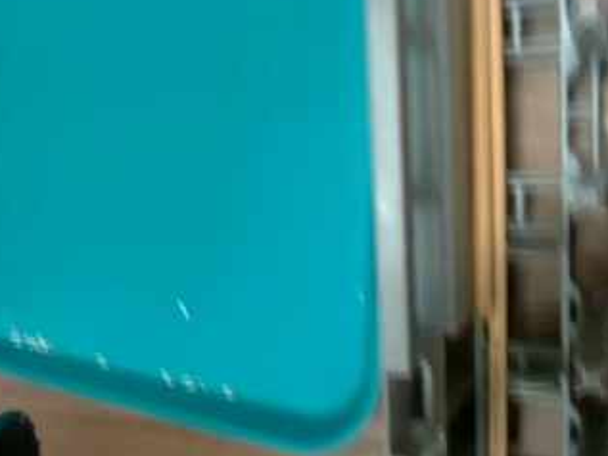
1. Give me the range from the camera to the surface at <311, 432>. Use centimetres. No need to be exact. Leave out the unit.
32
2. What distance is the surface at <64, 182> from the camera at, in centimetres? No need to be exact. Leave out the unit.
39
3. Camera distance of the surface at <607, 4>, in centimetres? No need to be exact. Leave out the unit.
23
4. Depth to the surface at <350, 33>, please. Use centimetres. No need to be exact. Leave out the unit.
29
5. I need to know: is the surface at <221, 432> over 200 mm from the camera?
Yep
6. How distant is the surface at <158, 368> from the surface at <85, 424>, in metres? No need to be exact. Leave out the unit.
0.08
